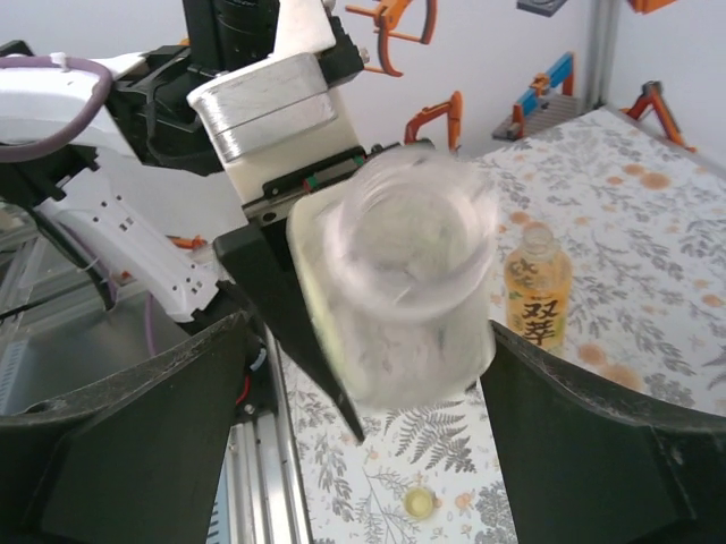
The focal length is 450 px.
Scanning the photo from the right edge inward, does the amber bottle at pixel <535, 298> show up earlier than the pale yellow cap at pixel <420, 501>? Yes.
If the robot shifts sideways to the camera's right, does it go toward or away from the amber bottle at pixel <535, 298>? Toward.
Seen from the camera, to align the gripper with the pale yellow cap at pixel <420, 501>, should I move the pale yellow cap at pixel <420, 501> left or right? Left.
